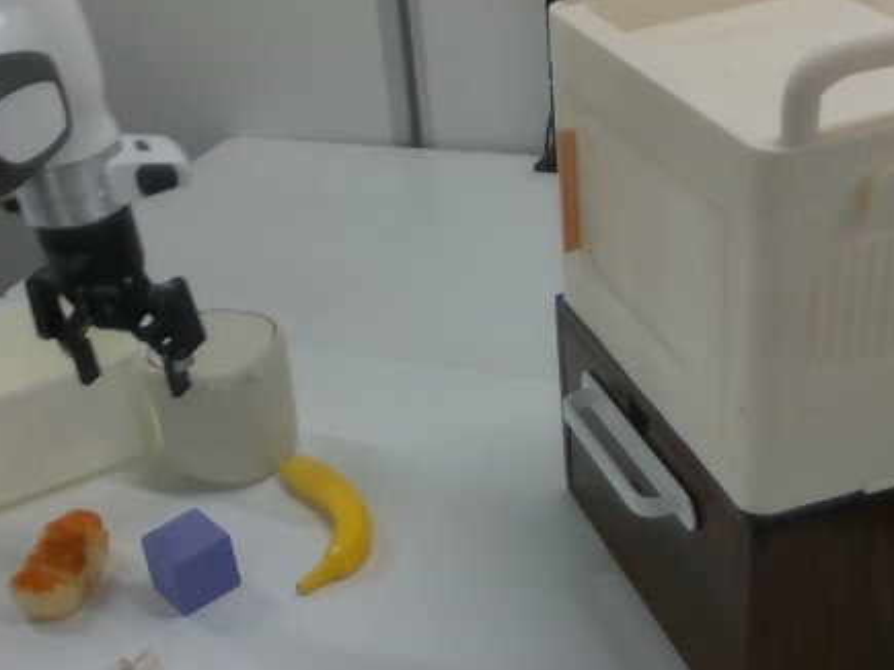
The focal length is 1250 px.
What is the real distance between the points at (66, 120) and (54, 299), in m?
0.207
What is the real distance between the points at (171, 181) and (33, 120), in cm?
13.8
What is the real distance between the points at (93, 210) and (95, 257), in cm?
4.1
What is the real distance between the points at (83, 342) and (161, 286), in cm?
12.0
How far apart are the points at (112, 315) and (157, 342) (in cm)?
4.1
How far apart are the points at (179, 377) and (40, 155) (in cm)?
23.8
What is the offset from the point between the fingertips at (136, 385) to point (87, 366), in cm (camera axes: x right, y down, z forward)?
-4.3, -1.6, 0.7
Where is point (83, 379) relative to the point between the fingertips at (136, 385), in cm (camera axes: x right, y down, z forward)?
-4.7, -0.5, 0.6
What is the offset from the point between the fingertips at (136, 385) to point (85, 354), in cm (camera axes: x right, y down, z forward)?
-4.4, -2.6, 0.2
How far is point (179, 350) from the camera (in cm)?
98.9
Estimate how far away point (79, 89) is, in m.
0.879
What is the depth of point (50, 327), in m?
1.039
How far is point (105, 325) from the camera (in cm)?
101.1
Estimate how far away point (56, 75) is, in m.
0.851
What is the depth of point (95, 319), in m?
1.011
